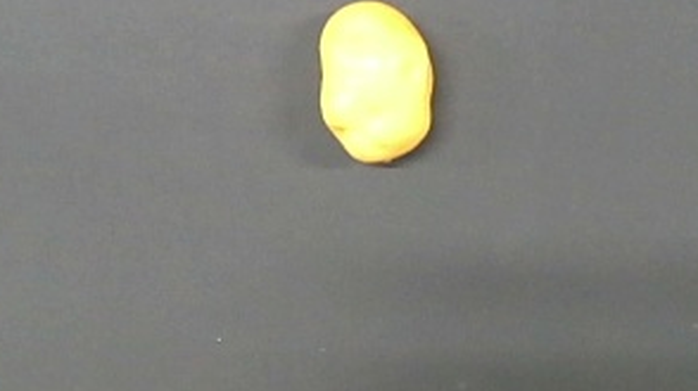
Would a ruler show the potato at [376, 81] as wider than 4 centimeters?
yep

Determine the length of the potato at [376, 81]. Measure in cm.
close to 9.4 centimeters

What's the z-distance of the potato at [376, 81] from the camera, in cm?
51.8 centimeters.

